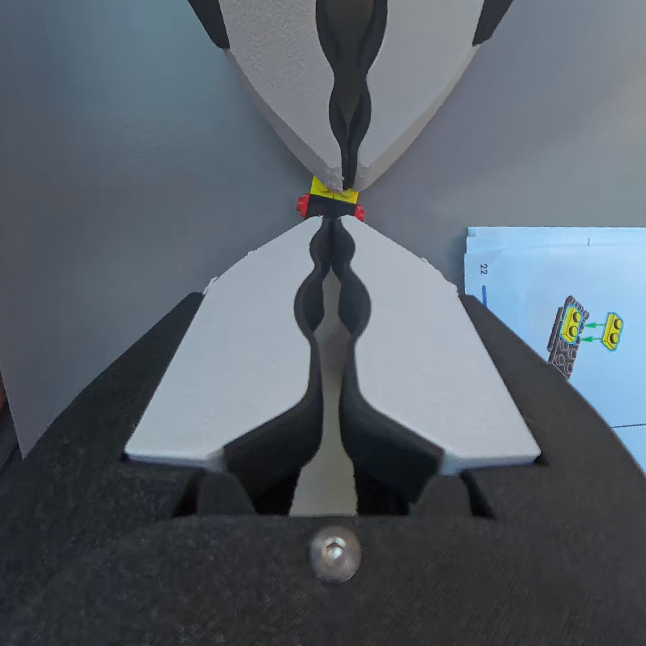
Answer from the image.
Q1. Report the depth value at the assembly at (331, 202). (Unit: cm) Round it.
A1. 14 cm

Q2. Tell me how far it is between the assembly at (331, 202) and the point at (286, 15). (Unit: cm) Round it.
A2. 6 cm

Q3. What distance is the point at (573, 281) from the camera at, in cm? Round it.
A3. 15 cm

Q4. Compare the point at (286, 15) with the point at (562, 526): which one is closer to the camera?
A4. the point at (562, 526)

